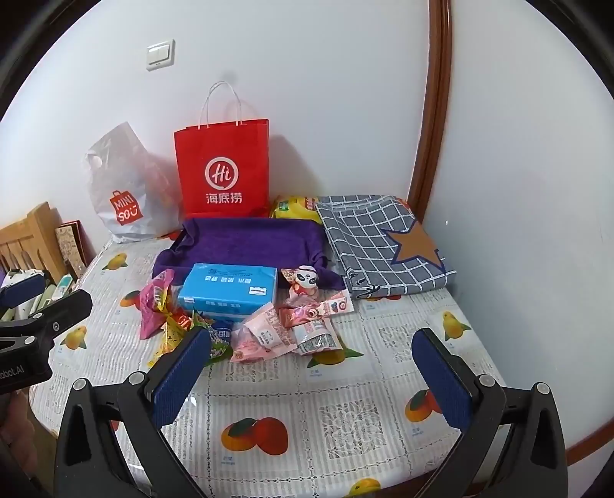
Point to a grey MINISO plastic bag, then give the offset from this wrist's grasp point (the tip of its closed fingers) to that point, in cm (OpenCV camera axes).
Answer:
(123, 192), offset (-46.2, -20.5, 29.6)

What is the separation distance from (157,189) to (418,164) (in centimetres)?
76.3

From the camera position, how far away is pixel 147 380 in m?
0.061

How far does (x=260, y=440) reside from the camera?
0.222m

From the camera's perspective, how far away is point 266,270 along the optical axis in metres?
0.392

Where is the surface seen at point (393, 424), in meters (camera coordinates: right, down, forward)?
(0.109, 0.218, 0.245)

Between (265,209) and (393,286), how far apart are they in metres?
0.357

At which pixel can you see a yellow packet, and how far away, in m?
(294,207), 0.620 m

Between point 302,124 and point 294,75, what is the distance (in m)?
0.148

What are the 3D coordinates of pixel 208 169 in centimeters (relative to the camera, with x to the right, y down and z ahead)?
(-24.5, -21.7, 49.7)

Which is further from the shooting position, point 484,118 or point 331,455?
point 484,118

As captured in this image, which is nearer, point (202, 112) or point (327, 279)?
point (327, 279)

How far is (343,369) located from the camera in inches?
12.35

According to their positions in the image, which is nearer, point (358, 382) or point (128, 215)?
point (358, 382)

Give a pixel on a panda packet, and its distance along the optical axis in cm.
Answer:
(305, 282), 37.8 cm

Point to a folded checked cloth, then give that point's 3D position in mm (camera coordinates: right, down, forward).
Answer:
(384,245), at (173, -35, 544)

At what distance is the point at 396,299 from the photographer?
0.437 m

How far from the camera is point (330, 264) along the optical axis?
51.4cm

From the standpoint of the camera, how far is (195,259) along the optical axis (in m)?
0.483

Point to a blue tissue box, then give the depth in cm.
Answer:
(229, 289), 34.8 cm

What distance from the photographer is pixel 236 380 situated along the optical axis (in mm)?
283

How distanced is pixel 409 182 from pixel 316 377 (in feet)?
2.218

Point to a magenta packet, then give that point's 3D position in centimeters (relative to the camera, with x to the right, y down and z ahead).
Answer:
[154,307], at (-25.4, 7.5, 31.4)
